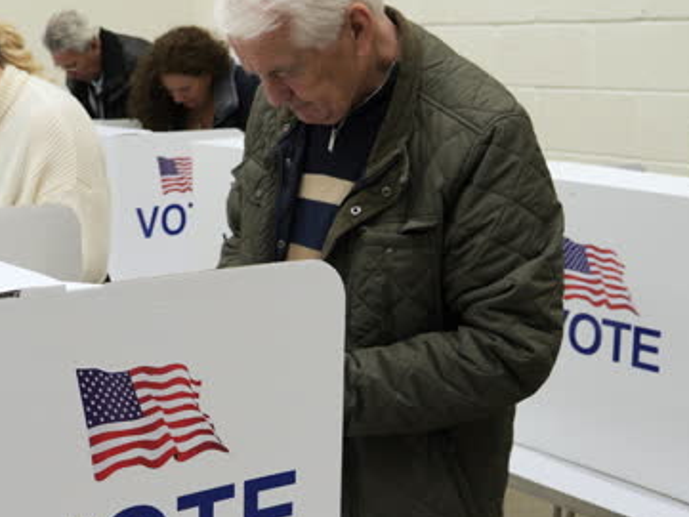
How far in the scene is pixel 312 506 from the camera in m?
1.03

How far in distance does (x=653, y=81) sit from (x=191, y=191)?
4.34ft

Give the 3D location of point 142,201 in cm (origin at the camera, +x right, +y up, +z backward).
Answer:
(-52, 15, -301)

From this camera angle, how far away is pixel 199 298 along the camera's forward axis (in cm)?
92

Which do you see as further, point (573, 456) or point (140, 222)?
point (140, 222)

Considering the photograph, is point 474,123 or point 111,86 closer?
point 474,123

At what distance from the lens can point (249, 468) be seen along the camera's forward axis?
974mm

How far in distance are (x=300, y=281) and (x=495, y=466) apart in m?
0.43

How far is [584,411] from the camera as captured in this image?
187 cm

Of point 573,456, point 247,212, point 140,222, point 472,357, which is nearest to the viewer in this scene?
point 472,357

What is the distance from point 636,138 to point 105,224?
74.4 inches

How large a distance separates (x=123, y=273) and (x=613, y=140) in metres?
1.45

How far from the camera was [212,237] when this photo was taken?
8.70ft

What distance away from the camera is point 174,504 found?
0.93 meters

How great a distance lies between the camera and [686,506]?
5.72 feet

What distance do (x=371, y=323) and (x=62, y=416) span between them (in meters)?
0.44

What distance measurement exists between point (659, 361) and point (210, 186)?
1.18 m

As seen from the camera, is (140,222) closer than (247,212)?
No

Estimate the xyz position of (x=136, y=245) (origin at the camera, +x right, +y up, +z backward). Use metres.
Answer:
(-0.54, 0.04, -3.05)

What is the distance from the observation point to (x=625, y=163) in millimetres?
3492

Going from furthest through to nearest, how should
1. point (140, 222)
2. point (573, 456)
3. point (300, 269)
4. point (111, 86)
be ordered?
point (111, 86) > point (140, 222) > point (573, 456) > point (300, 269)

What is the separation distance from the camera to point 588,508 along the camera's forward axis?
175 cm

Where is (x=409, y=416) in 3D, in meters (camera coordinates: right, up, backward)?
(0.06, -0.15, -1.14)
